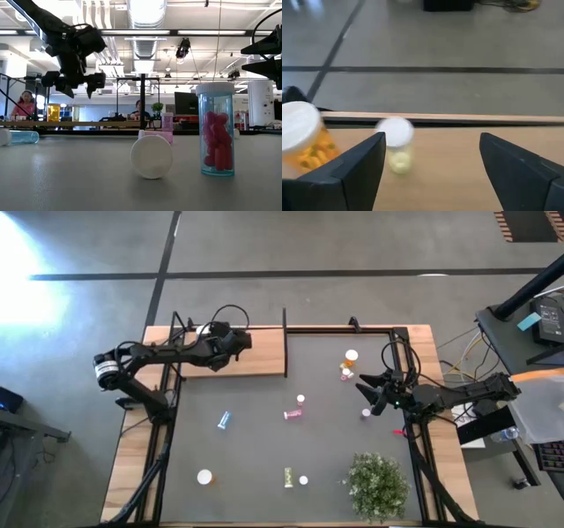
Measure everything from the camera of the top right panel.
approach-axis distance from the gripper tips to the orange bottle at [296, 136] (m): 0.020
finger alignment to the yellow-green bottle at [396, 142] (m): 0.025 to the left; 0.015 down
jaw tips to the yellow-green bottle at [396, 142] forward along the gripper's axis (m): 0.024
